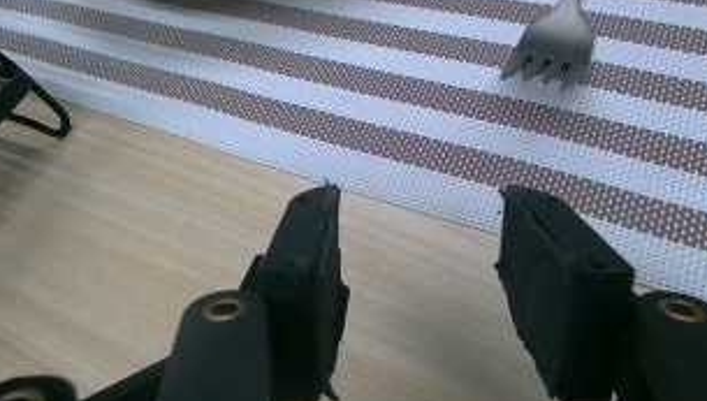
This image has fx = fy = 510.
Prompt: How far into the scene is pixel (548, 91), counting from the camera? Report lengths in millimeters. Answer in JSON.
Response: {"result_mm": 160}

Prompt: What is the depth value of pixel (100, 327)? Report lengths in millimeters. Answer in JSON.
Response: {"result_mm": 155}

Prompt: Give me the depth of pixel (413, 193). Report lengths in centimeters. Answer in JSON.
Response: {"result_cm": 15.3}

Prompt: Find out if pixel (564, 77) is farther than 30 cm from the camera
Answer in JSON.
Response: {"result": false}

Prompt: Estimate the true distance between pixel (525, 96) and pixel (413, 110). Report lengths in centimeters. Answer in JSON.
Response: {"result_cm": 3.7}

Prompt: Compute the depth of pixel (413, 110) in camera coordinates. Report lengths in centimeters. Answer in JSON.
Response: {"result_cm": 16.8}

